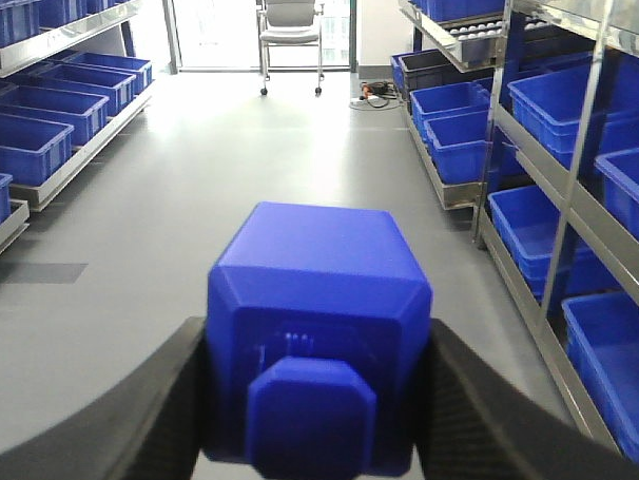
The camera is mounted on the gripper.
Operator: What is the distance between the camera and the surface at (113, 265)? Report lengths in feet. Roughly is fine.
Robot: 7
Operator: Is it the case that the surface at (321, 461) lies farther from the camera than the surface at (246, 164)? (yes/no)
Robot: No.
Operator: depth from camera for the surface at (569, 202)
Report lengths in feet. Roughly is fine.
Robot: 4
Operator: Does the surface at (105, 334) or the surface at (401, 339) sit farther from the camera?
Robot: surface at (105, 334)
Operator: Is the surface at (516, 359) in excess of 7.5ft from the lens? (yes/no)
Robot: No.
Operator: How far apart are the surface at (105, 334) and the surface at (246, 164) in real space, point to point? Report lengths in feet. Roughly is fine.
Robot: 5
Operator: The surface at (321, 461) to the surface at (516, 359), how far? Report lengths in feet. Roughly is fine.
Robot: 5
